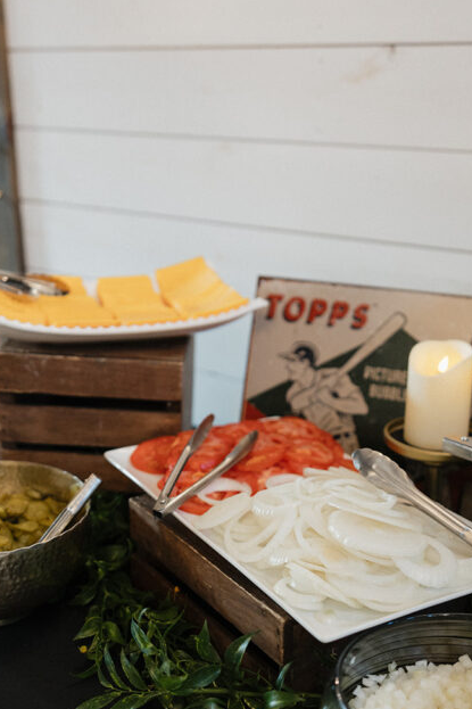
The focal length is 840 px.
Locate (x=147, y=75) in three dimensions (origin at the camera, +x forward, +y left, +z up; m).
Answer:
(1.64, 0.17, 0.52)

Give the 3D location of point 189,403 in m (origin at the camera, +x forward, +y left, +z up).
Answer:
(1.21, 0.07, -0.07)

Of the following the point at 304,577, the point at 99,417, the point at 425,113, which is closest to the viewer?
the point at 304,577

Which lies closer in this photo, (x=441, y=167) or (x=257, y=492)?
(x=257, y=492)

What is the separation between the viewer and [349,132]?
1423mm

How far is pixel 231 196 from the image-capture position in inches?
62.6

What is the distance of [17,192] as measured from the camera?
1.92 metres

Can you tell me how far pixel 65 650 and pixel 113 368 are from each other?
1.33ft

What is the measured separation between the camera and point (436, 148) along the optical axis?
134 centimetres

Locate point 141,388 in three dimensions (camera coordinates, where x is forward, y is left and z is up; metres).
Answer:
(1.09, 0.12, -0.05)

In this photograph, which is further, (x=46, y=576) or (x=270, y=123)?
(x=270, y=123)

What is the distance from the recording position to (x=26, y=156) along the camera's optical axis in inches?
74.2

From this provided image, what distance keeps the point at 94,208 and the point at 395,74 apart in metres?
0.71

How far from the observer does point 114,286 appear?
1.23 meters

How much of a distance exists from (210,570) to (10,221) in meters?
1.36

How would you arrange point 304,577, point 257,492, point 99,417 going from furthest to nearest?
point 99,417, point 257,492, point 304,577

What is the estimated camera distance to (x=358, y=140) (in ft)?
4.65

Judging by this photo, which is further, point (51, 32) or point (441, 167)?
point (51, 32)

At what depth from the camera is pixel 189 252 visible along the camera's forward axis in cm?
168

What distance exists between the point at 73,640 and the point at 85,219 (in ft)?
3.85

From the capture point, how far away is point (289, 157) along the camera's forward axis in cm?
150

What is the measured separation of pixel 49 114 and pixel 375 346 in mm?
980

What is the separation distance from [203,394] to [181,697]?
3.50ft
